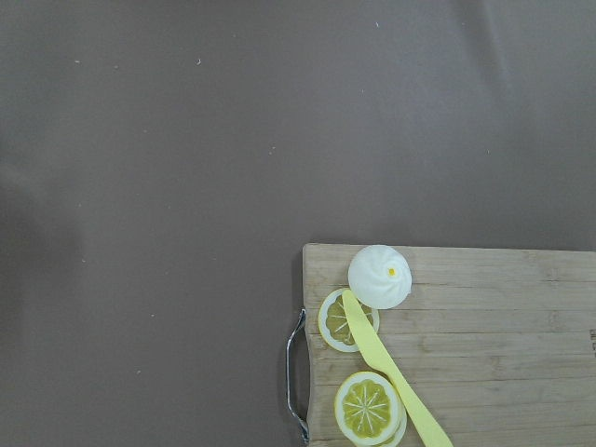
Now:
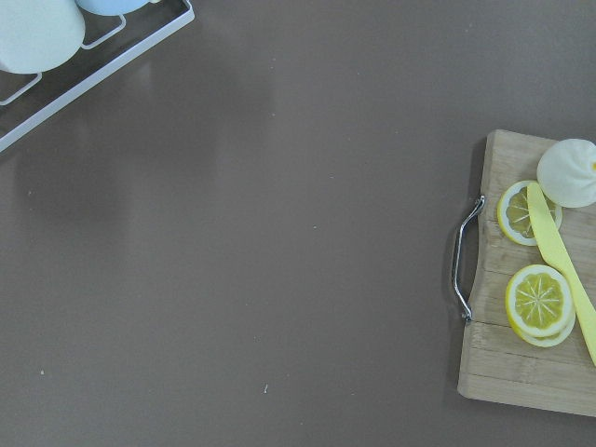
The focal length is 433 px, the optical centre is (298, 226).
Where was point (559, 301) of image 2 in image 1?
[386, 404]
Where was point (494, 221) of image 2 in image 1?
[317, 333]
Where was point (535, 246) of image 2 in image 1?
[358, 352]
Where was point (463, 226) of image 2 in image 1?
[290, 343]
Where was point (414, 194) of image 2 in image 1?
[239, 318]
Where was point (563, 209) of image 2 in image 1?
[379, 311]
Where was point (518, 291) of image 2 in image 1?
[345, 404]
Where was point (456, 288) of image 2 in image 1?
[291, 408]
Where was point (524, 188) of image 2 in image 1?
[339, 296]
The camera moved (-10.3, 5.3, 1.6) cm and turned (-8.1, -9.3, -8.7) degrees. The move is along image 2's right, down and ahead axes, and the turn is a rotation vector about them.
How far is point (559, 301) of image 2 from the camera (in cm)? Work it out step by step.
In image 1: (386, 404)
Lens distortion: small
Corrected for the turn = (386, 404) rotated by (8.1, 9.3, 8.7) degrees = (432, 358)
Parallax in x = 432 - 559 = -127 px
Pixels from centre = 432 - 298 = 134 px
Depth = (focal length × move right - pixels from centre × move ahead) / parallax = (433 × (-10.3) - 134 × 1.6) / (-127) = (-4459.9 - 214.4) / (-127) = -4674.3 / (-127) = 36.8 cm
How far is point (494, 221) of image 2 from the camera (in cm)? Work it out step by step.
In image 1: (317, 333)
Lens distortion: small
Corrected for the turn = (317, 333) rotated by (8.1, 9.3, 8.7) degrees = (375, 278)
Parallax in x = 375 - 494 = -119 px
Pixels from centre = 375 - 298 = 77 px
Depth = (focal length × move right - pixels from centre × move ahead) / parallax = (433 × (-10.3) - 77 × 1.6) / (-119) = (-4459.9 - 123.2) / (-119) = -4583.1 / (-119) = 38.5 cm
